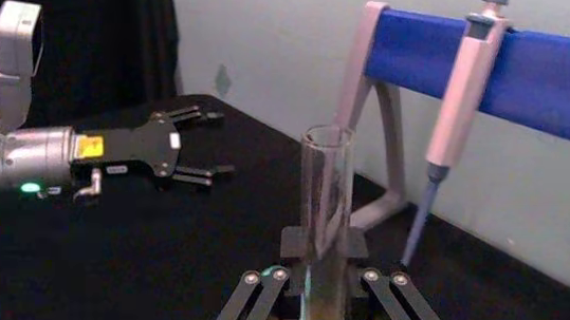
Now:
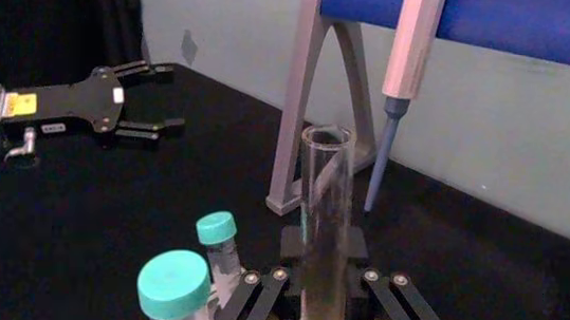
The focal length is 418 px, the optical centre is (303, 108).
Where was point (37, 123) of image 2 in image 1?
[103, 164]
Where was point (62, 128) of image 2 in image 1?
[124, 170]
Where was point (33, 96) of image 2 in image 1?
[100, 139]
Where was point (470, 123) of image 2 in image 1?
[500, 179]
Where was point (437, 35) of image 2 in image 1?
[479, 109]
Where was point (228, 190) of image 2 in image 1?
[266, 230]
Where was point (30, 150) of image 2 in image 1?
[97, 191]
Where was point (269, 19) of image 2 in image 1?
[305, 63]
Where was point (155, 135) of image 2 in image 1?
[209, 181]
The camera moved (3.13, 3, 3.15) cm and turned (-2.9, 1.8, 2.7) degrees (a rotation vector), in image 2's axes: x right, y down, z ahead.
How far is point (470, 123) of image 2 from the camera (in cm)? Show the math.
Same point in image 1: (500, 179)
Lens distortion: small
With the camera's turn undone = (500, 179) rotated by (2.9, -1.8, -2.7) degrees = (485, 148)
Disparity in y = 148 - 123 = 25 px
Pixels from centre = 148 - 108 = 40 px
Depth = (focal length * move down - pixels from centre * move ahead) / disparity = (418 * 3 - 40 * 3.15) / 25 = (1254 - 126) / 25 = 1128 / 25 = 45.1 cm
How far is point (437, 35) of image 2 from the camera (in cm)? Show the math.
Same point in image 1: (479, 109)
Lens distortion: small
With the camera's turn undone = (479, 109) rotated by (2.9, -1.8, -2.7) degrees = (463, 80)
Disparity in y = 80 - 35 = 45 px
Pixels from centre = 80 - 108 = -28 px
Depth = (focal length * move down - pixels from centre * move ahead) / disparity = (418 * 3 - (-28) * 3.15) / 45 = (1254 - (-88.2)) / 45 = 1342.2 / 45 = 29.8 cm
